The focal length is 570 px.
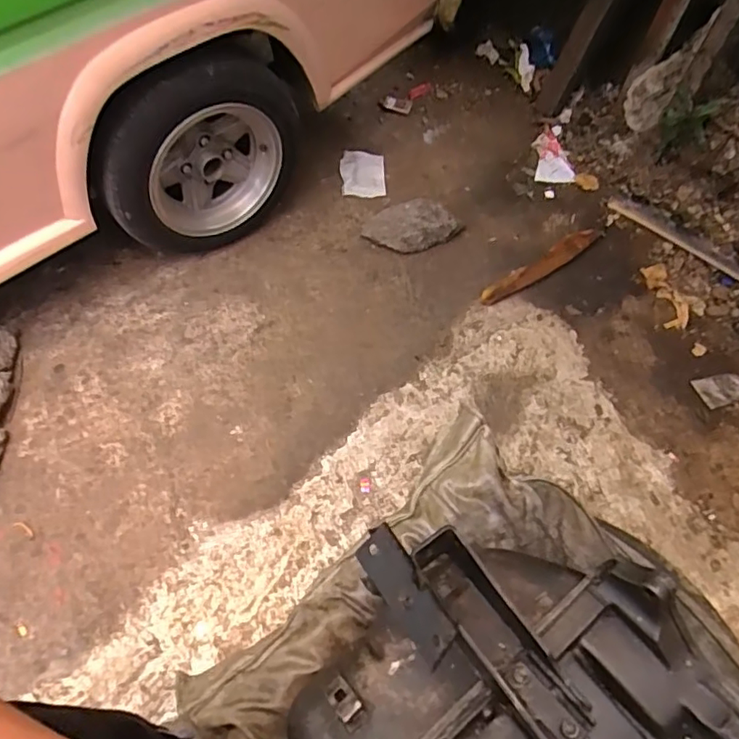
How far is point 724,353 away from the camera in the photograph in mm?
1442

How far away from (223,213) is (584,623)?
1.30 metres

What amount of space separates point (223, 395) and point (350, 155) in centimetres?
83.3

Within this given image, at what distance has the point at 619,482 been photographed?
4.292 ft

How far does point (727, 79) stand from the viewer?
1.53m

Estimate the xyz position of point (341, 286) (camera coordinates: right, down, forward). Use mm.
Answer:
(-76, -225, 1537)

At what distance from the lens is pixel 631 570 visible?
0.51 meters

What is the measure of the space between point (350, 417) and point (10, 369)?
811mm

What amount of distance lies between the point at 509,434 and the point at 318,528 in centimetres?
50.2

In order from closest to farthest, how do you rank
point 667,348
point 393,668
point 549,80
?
point 393,668 → point 667,348 → point 549,80

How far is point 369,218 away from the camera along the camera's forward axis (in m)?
1.57

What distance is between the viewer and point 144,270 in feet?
4.95

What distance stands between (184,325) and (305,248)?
39.1 cm

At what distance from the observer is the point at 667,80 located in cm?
159.0

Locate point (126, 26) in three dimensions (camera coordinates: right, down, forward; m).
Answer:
(-0.446, -0.630, 1.044)

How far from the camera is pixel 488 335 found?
148.0 centimetres

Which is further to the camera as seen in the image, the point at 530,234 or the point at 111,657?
the point at 530,234

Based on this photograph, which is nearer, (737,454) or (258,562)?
(258,562)

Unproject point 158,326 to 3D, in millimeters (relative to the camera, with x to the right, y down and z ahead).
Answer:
(-532, -109, 1436)

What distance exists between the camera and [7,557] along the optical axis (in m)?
1.17

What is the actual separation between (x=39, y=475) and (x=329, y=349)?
2.345 ft

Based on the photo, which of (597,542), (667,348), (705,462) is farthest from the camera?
(667,348)
